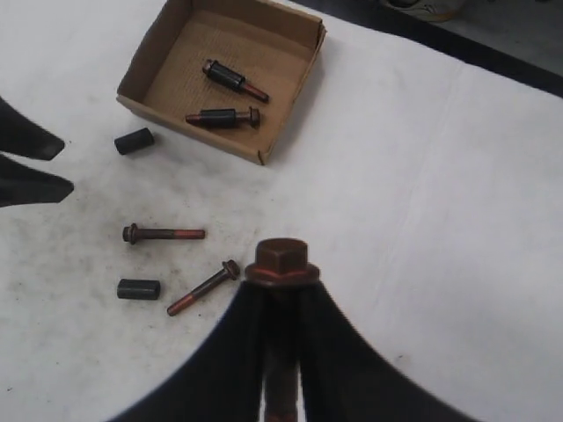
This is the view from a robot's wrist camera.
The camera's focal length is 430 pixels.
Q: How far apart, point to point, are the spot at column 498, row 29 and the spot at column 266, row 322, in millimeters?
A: 1394
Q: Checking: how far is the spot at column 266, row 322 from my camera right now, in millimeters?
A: 106
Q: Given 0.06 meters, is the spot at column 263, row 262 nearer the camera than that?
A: No
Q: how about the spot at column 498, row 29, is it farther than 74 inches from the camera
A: No
